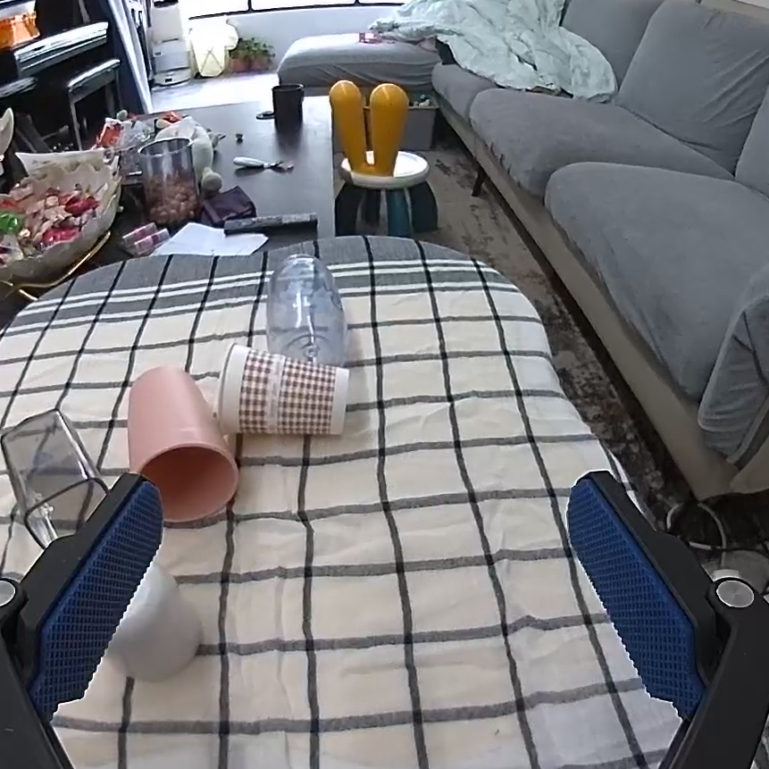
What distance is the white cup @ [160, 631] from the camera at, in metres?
0.253 metres.
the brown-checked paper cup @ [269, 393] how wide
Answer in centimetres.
Around 5.6 centimetres, I'd say.
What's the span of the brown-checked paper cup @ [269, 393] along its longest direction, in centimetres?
I make the brown-checked paper cup @ [269, 393] about 9.2 centimetres.
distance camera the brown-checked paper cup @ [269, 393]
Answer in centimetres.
Its depth is about 38.9 centimetres.
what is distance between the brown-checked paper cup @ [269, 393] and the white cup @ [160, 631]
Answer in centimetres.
I'd say 18.6 centimetres.
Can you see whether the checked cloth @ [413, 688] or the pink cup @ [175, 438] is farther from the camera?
The pink cup sits farther back.
